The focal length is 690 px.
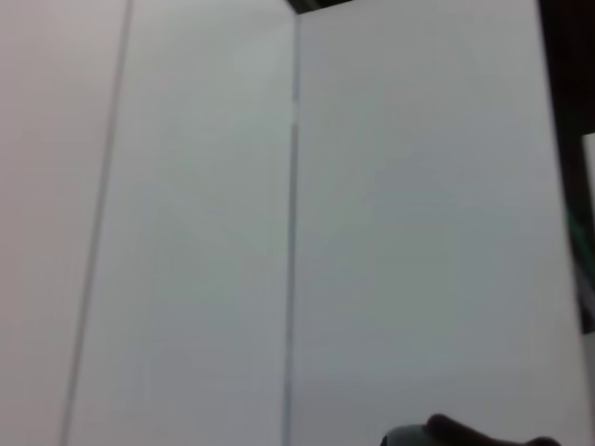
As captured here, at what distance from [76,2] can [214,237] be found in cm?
28.9

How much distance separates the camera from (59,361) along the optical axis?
1.921 ft

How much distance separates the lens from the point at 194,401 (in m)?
0.731

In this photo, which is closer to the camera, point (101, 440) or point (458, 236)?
point (101, 440)

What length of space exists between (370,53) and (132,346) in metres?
0.593

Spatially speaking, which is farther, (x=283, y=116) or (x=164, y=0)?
(x=283, y=116)

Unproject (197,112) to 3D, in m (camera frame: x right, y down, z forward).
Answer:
(-0.120, -0.132, 0.831)

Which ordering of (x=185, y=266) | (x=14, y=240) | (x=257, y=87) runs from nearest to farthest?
(x=14, y=240), (x=185, y=266), (x=257, y=87)

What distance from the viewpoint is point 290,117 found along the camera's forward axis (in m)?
1.050

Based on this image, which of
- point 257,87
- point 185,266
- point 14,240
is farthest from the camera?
point 257,87

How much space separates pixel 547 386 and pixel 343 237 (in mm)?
317

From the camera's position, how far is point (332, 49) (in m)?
1.070

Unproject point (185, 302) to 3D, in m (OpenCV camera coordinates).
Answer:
(-0.120, 0.086, 0.743)

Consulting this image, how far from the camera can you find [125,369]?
64.8 centimetres

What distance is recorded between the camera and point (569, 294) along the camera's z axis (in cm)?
80.2

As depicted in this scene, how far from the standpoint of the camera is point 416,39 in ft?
3.338

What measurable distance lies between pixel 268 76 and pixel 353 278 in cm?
33.1

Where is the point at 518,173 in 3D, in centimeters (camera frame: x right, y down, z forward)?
(28.0, -6.3, 88.0)

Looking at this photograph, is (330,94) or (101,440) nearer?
(101,440)

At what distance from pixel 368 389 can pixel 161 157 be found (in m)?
0.379

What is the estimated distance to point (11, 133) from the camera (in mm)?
582

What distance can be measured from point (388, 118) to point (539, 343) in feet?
1.227

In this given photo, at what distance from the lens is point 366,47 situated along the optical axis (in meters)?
1.048
